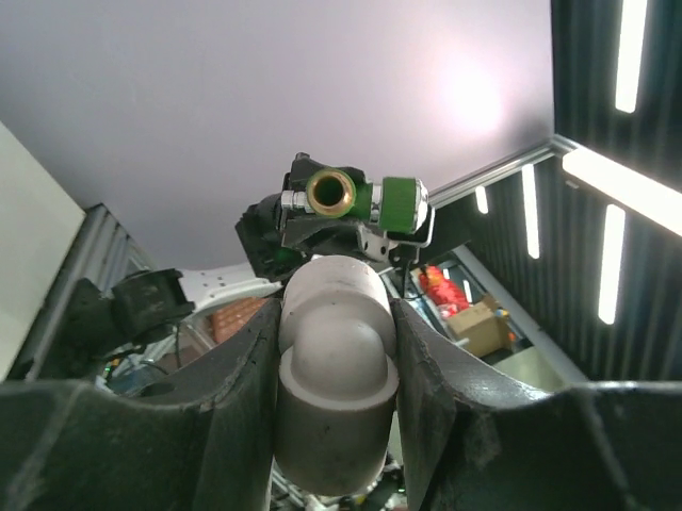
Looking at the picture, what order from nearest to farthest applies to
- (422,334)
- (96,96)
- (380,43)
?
(422,334)
(96,96)
(380,43)

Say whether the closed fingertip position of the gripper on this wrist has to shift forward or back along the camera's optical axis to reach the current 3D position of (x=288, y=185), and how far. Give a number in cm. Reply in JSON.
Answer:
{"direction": "forward", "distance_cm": 18.7}

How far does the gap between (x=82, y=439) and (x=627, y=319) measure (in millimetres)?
3911

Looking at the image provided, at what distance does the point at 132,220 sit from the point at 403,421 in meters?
0.822

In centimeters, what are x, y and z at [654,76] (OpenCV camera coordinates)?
(151.2, -87.8, 199.9)

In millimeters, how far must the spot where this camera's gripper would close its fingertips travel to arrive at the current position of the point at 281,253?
321

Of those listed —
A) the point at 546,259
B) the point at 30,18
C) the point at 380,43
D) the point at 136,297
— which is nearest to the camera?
the point at 136,297

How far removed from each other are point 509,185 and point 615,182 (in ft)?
11.314

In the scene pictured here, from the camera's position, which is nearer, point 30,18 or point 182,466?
point 182,466

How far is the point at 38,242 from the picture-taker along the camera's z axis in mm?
560

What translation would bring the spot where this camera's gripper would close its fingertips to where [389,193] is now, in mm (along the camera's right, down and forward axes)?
(32, -60, 120)

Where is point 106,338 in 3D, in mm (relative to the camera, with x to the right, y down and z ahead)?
(-301, 103, 520)

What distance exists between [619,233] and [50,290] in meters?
3.247

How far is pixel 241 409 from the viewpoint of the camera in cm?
8.6

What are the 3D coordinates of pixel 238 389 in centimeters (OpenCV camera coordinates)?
(-2.1, 2.7, 8.4)

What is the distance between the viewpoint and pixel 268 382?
0.383 feet

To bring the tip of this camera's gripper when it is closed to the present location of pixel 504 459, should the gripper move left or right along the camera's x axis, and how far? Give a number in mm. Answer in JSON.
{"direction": "right", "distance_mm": 24}

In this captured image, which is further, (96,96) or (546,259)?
(546,259)

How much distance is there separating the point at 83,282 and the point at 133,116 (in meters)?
0.296

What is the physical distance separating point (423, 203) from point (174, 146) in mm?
613

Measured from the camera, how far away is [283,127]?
0.782 metres

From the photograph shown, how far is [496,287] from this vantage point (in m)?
4.823

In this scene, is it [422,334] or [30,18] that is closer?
[422,334]

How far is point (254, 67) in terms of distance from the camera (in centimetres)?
70.9

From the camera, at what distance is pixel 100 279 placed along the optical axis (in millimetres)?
660

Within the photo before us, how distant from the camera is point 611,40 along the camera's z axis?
2.155m

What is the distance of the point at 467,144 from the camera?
0.916 meters
